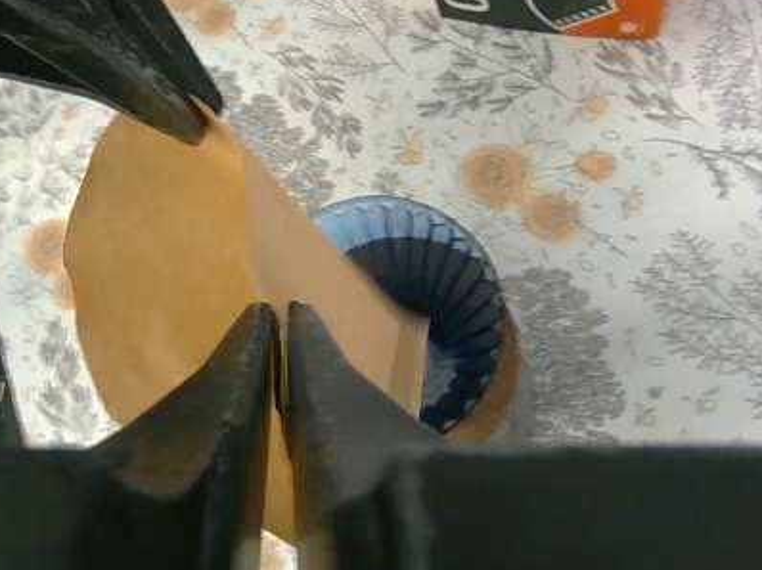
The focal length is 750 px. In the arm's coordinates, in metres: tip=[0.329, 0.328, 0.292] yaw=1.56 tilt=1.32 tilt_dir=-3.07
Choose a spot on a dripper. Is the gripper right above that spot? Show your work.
Dripper: pixel (439, 297)
Spot straight below the gripper: (274, 323)
Gap right in the picture ≈ 0.017 m
Gap up in the picture ≈ 0.056 m
Picture right, in the arm's axes = (cos(yaw), sin(yaw)) = (cos(1.56), sin(1.56)) = (0.011, 1.000)
Picture up, in the arm's axes = (-sin(yaw), cos(yaw)) = (-1.000, 0.011)
Move = gap right × picture right + gap up × picture up = 0.017 × (0.011, 1.000) + 0.056 × (-1.000, 0.011) = (-0.056, 0.018) m
Target = tip + move = (0.329, 0.328) + (-0.056, 0.018) = (0.273, 0.346) m
Distance to move = √((-0.056)² + 0.018²) = 0.059 m
Lined up (within 0.02 m)? 0.059 ≥ 0.02, so no
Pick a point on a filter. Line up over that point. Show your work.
Filter: pixel (163, 257)
Spot straight below the gripper: (274, 323)
Gap right in the picture ≈ -0.032 m
Gap up in the picture ≈ 0.024 m
Picture right, in the arm's axes = (cos(yaw), sin(yaw)) = (cos(1.56), sin(1.56)) = (0.011, 1.000)
Picture up, in the arm's axes = (-sin(yaw), cos(yaw)) = (-1.000, 0.011)
Move = gap right × picture right + gap up × picture up = -0.032 × (0.011, 1.000) + 0.024 × (-1.000, 0.011) = (-0.024, -0.032) m
Target = tip + move = (0.329, 0.328) + (-0.024, -0.032) = (0.305, 0.296) m
Distance to move = √((-0.024)² + (-0.032)²) = 0.040 m
Already lined up (within 0.02 m)? 0.040 ≥ 0.02, so no
